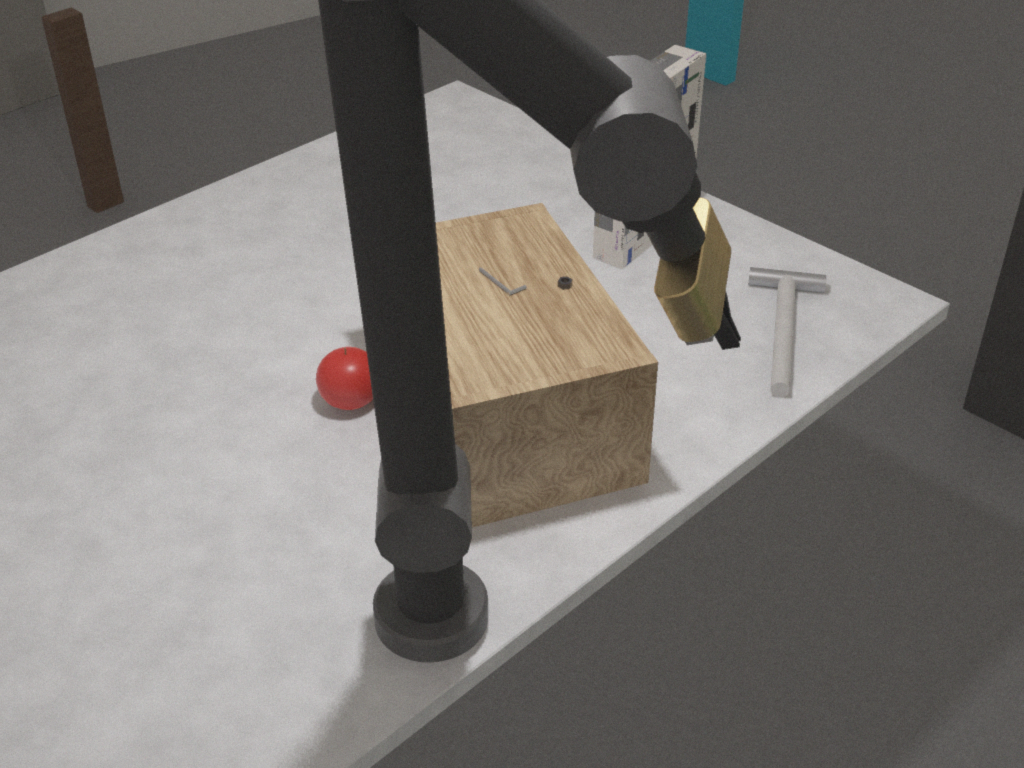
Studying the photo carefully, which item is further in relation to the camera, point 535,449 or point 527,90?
point 535,449

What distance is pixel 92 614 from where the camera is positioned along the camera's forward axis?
139.2 cm

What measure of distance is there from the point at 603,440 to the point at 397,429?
0.376m

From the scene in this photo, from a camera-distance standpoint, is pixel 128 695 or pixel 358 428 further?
pixel 358 428

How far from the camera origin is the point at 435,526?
1.225m

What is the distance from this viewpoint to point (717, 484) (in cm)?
155.6

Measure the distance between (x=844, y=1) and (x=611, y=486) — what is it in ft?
12.357

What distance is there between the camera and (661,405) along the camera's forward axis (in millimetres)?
1667

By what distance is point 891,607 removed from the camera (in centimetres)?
244.0

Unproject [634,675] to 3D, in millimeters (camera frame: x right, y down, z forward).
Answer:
(222, 529, 2317)

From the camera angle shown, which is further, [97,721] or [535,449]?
[535,449]

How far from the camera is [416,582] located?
4.255 ft

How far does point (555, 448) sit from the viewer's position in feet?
4.798

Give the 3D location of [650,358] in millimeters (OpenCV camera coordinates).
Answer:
(156, -29, 1441)

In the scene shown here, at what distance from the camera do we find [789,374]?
168.5 cm

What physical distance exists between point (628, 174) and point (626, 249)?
93.8cm

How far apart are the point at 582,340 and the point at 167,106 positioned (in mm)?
3031

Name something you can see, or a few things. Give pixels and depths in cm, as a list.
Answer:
- hex key (501, 285): 155.0 cm
